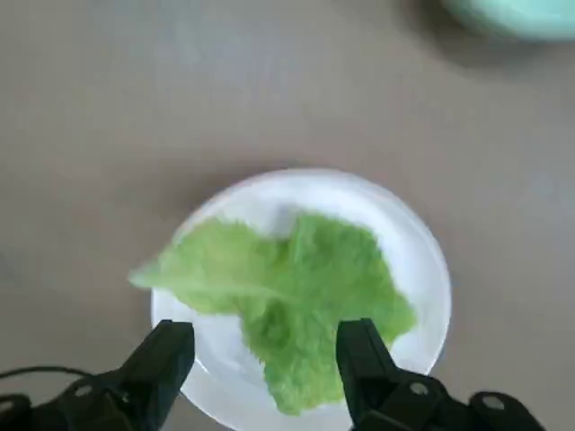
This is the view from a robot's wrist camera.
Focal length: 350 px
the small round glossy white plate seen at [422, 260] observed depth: 217 millimetres
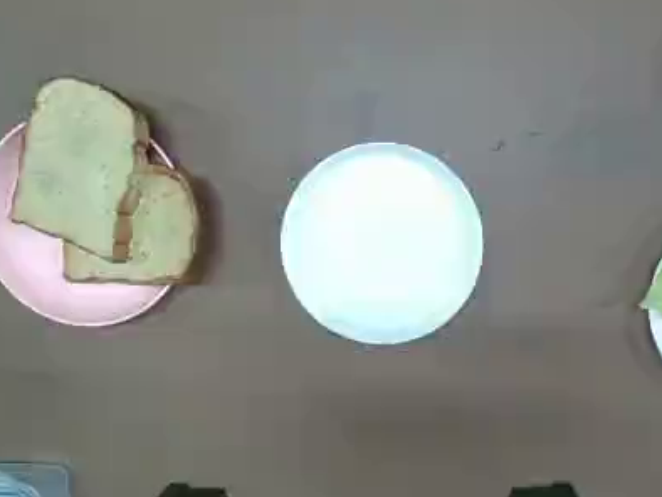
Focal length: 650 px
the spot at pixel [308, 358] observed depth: 633 millimetres
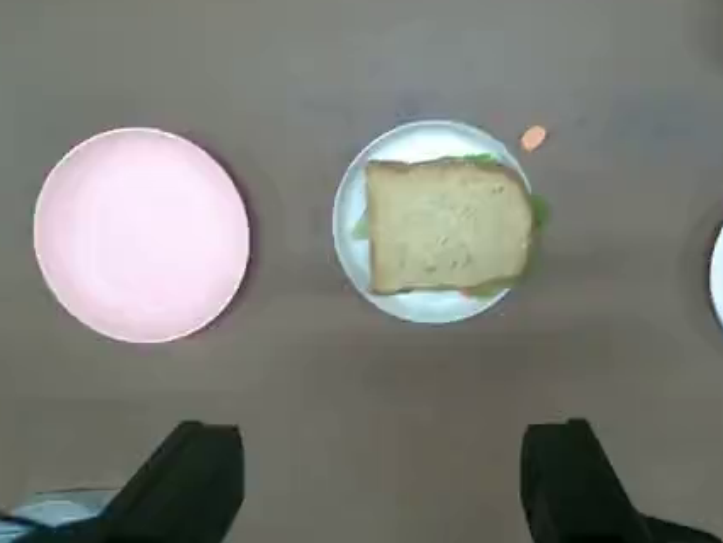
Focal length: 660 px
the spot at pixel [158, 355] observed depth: 668 millimetres
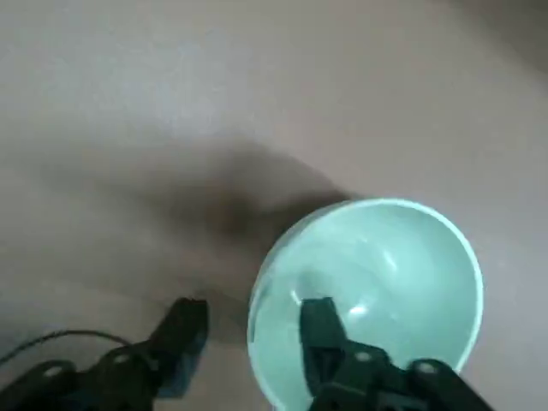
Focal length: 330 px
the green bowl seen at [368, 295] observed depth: 192 millimetres
